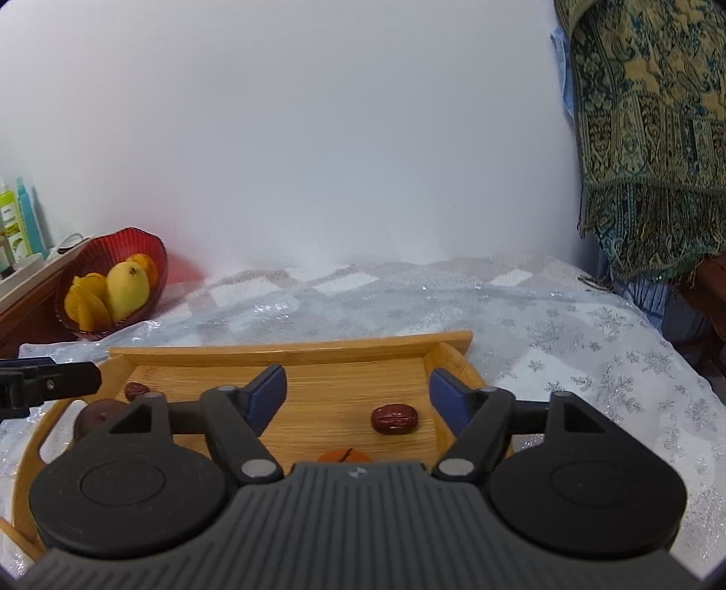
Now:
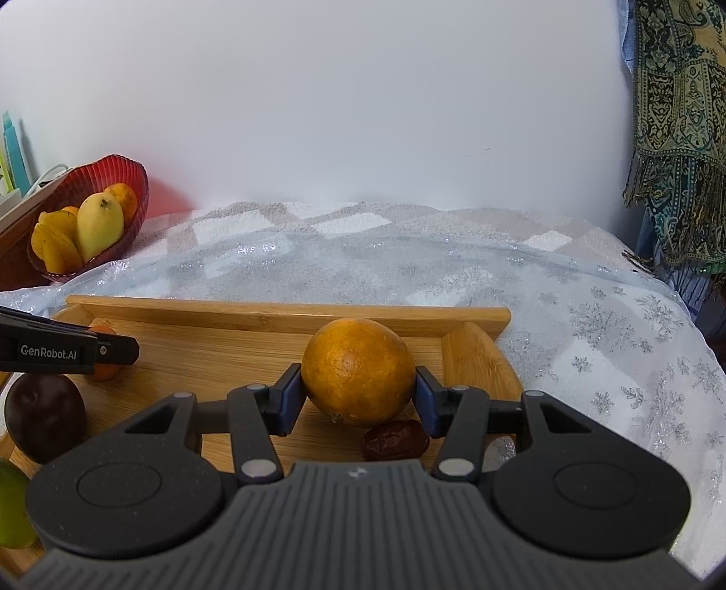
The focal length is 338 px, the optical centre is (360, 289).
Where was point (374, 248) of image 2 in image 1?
[366, 300]
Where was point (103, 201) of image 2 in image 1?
[132, 268]
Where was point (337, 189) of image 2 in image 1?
[330, 254]
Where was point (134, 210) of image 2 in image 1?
[156, 277]
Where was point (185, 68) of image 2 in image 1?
[193, 150]
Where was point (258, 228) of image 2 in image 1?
[267, 291]
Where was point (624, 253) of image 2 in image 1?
[580, 277]
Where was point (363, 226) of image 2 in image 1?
[356, 284]
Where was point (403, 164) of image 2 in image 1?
[384, 228]
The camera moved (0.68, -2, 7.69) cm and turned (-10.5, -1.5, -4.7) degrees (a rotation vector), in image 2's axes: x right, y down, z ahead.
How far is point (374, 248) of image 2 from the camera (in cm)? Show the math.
Same point in image 1: (366, 300)
Lens distortion: small
With the camera's turn undone = (366, 300) rotated by (10.5, 1.5, 4.7) degrees = (377, 239)
Shift in y = 239 - 248 = -9 px, too small to triangulate
Estimated depth: about 32.2 cm
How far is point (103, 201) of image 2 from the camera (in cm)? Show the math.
Same point in image 1: (132, 268)
Lens distortion: too large to triangulate
Estimated depth: about 30.4 cm
